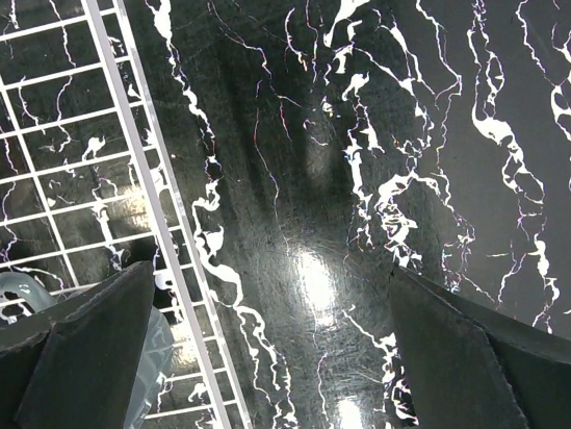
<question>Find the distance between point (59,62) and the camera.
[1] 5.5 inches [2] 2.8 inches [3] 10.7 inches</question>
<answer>3</answer>
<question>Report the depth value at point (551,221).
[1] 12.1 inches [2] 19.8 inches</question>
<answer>1</answer>
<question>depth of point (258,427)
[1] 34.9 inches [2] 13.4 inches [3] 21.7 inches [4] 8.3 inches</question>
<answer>2</answer>
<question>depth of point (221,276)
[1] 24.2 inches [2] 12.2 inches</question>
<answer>2</answer>
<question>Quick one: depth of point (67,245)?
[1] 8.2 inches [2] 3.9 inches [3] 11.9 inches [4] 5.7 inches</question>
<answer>3</answer>
